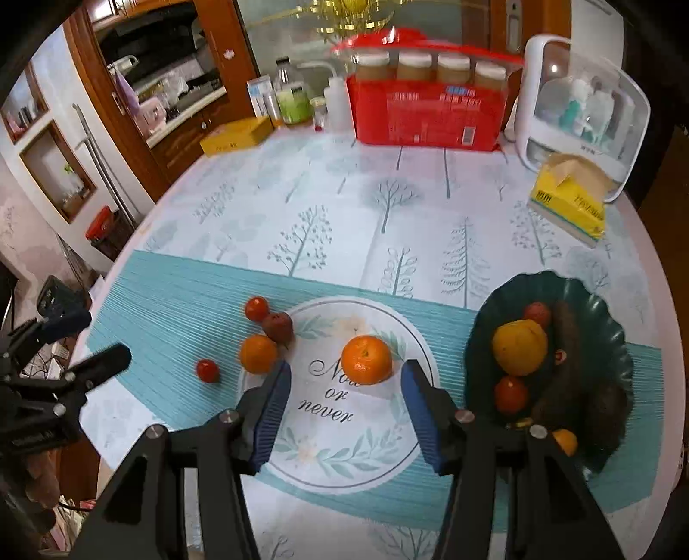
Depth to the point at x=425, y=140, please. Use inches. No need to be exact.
~16in
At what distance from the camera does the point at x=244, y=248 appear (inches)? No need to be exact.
~14in
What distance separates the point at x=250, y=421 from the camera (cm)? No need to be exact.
~7cm
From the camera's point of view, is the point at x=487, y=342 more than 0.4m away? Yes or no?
no
